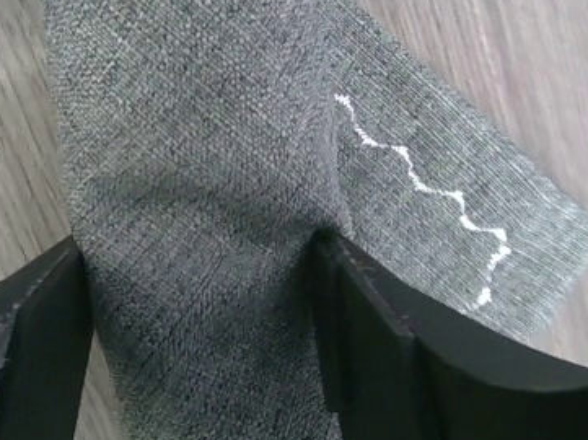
- distance from fingertips to the cloth at (243, 114) in m? No need to be exact. Answer in JSON.
- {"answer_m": 0.04}
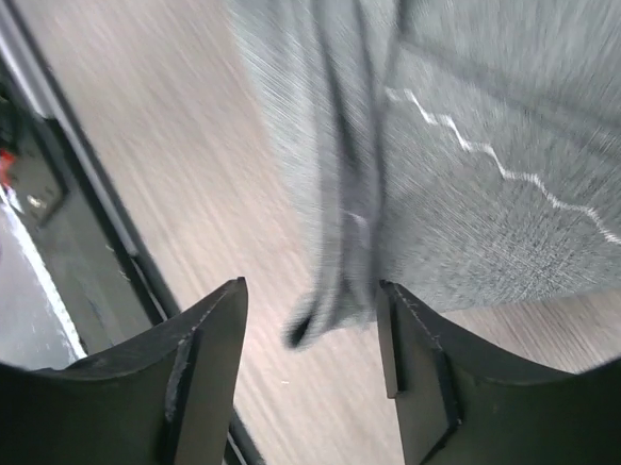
- distance from fingertips to the cloth at (463, 132) in m? No need to be exact. Answer in JSON.
- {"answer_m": 0.10}
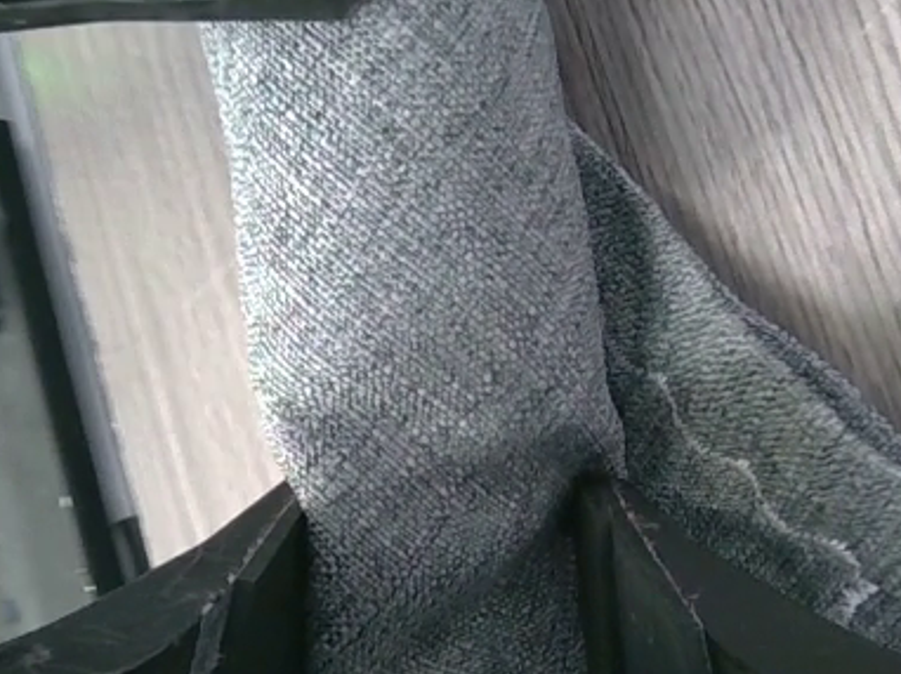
- distance from fingertips to the cloth at (487, 326) in m? No need to be exact. Answer in JSON.
- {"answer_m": 0.04}
